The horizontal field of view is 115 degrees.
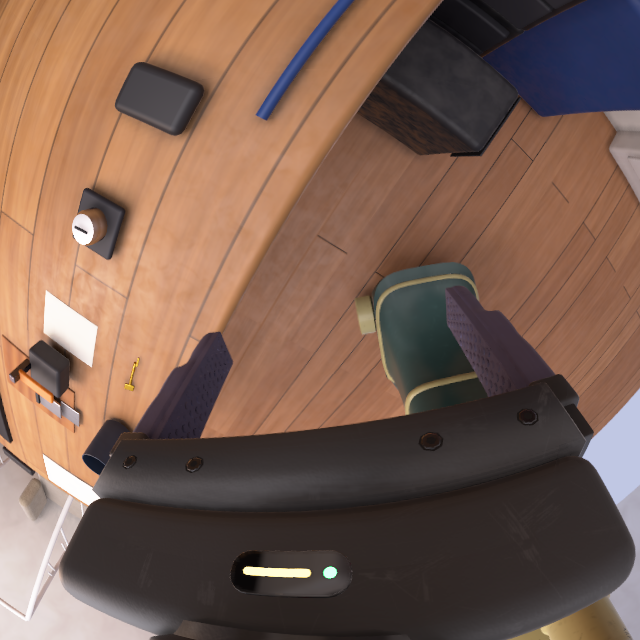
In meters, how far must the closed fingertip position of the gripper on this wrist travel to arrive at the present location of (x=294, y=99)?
0.310

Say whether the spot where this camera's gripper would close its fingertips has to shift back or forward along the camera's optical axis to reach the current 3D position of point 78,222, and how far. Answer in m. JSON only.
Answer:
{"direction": "forward", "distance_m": 0.186}

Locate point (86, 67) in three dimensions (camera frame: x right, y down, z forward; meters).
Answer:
(-0.341, -0.368, 0.270)

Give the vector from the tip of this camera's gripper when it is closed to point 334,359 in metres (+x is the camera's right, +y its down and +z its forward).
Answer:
(0.057, 0.169, 1.235)

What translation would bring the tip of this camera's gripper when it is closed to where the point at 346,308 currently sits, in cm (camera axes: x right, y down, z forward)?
(10.0, -5.0, 112.0)

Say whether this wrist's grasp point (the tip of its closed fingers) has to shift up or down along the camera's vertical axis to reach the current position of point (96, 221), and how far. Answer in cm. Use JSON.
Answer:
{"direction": "up", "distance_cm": 13.7}

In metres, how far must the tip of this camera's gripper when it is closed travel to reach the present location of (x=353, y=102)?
0.307

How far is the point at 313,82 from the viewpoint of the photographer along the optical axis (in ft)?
0.990

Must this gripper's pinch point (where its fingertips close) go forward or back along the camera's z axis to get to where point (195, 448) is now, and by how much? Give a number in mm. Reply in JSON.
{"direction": "back", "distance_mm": 86}

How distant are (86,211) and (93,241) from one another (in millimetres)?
44

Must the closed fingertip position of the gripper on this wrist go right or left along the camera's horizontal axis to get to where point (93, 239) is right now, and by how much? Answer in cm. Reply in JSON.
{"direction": "left", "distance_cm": 31.8}

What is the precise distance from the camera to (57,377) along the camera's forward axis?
0.458 metres

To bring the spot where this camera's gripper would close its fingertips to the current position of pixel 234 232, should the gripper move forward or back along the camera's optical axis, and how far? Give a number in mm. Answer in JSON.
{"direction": "forward", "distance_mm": 239}

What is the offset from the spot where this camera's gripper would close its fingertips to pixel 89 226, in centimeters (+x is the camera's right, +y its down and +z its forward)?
(-31.9, -13.1, 18.9)

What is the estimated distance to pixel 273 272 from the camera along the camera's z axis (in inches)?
47.81

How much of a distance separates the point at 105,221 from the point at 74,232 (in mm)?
51

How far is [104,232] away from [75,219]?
0.049 meters

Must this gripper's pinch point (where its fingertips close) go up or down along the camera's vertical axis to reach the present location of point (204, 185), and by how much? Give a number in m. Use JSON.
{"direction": "up", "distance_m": 0.175}

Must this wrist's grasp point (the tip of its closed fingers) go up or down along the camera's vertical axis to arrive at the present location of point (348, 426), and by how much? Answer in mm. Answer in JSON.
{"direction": "down", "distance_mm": 19}

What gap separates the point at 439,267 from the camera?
3.016ft
